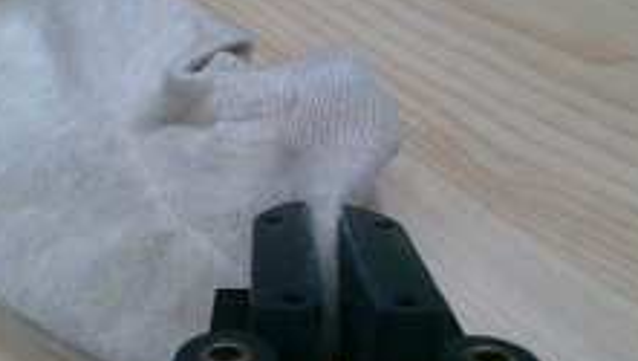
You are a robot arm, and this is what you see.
From the camera's viewpoint, the closer of the spot at pixel <108, 142> and the spot at pixel <67, 261> is the spot at pixel <67, 261>.
Comparing the spot at pixel <472, 258> and the spot at pixel <284, 278>, the more distant object is the spot at pixel <472, 258>.
Comparing the spot at pixel <200, 171> and the spot at pixel <547, 15>, the more distant object is the spot at pixel <547, 15>.
